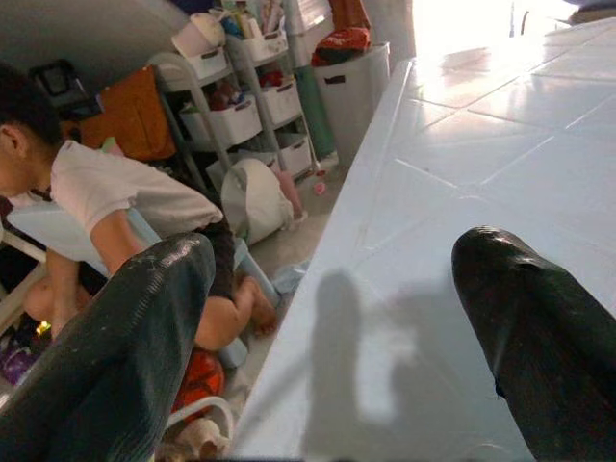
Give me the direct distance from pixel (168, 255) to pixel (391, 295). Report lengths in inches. 5.8 in
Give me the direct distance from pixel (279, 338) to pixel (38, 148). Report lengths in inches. 32.3 in
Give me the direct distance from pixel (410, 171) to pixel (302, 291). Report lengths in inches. 6.1 in
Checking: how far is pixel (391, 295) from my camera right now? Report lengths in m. 0.205 m
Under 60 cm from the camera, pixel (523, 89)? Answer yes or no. Yes
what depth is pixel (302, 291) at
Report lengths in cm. 22.7 cm
